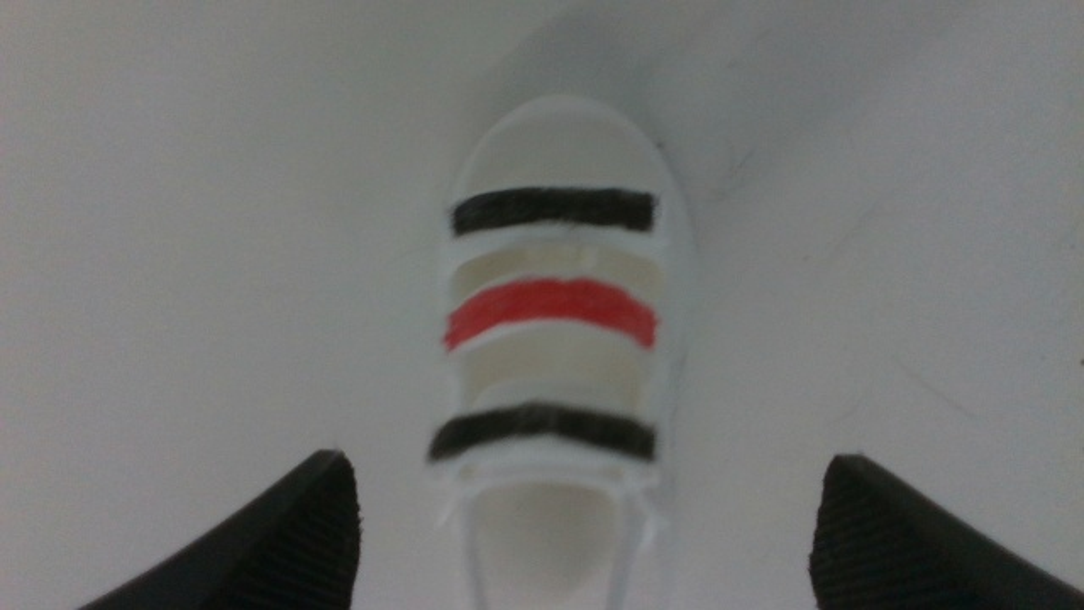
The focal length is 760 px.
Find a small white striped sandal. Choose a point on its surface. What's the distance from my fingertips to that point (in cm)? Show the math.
Where the fingertips would meet: pixel (584, 507), depth ≈ 11.9 cm
Small white striped sandal: pixel (566, 248), depth ≈ 15.6 cm
Forward = object depth − fingertip depth = 15.6 − 11.9 = 3.7 cm
Right of the fingertips ≈ -0.2 cm
Down from the fingertips ≈ -4.3 cm
Straight-line distance = √(forward² + right² + down²) = √(3.7² + (-0.2)² + (-4.3)²) = 5.7 cm
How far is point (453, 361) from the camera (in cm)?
15.8
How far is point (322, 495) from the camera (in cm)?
10.3
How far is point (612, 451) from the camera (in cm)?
14.2
